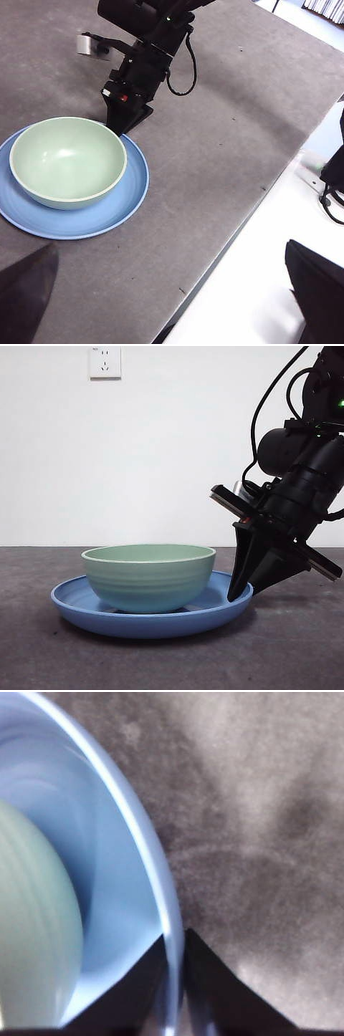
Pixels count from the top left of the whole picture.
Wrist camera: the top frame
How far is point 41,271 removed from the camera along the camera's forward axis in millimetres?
108

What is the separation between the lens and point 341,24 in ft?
10.092

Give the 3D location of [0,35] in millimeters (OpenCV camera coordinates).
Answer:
(-324, -257, 618)

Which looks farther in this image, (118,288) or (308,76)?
(308,76)

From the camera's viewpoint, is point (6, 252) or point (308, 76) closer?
point (6, 252)

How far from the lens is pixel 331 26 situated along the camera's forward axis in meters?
3.073

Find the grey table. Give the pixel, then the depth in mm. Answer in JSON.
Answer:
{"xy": [224, 129], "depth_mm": 588}

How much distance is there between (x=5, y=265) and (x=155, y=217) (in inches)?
7.23

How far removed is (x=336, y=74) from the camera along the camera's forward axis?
81.7cm

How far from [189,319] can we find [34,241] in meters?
0.201

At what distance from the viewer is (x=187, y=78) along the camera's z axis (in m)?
0.666

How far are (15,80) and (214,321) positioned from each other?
487 mm

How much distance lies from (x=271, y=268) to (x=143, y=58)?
1.080 ft

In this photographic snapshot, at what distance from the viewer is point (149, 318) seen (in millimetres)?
358

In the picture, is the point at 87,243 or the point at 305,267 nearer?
the point at 305,267

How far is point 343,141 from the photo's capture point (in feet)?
1.615

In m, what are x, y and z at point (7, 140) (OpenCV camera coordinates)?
(-0.225, -0.043, 0.449)

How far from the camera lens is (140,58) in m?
0.438
